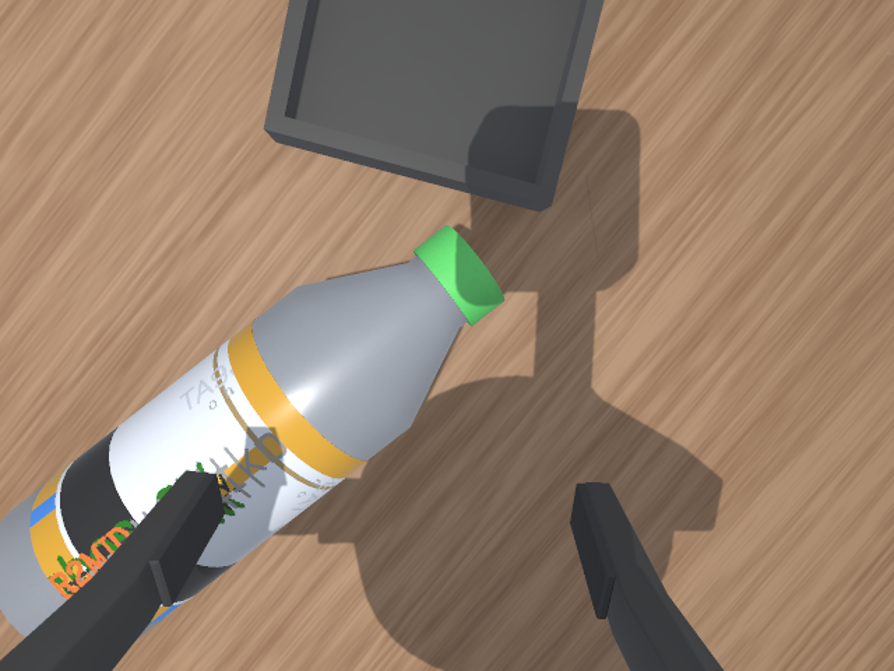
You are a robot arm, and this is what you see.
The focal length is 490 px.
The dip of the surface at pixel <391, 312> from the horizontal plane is 29°.
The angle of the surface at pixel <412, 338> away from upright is 60°.
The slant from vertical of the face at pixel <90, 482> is 48°.
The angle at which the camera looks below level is 82°.
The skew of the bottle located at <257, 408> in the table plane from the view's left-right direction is 38°.
